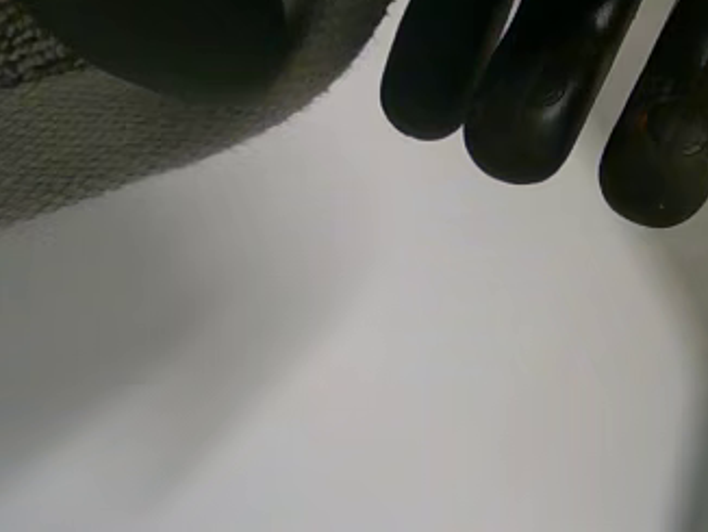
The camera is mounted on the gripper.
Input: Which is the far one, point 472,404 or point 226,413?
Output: Point 472,404 sits farther back.
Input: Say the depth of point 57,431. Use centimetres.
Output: Close to 19.9 cm.
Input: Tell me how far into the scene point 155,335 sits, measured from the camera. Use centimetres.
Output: It's 23.0 cm away.
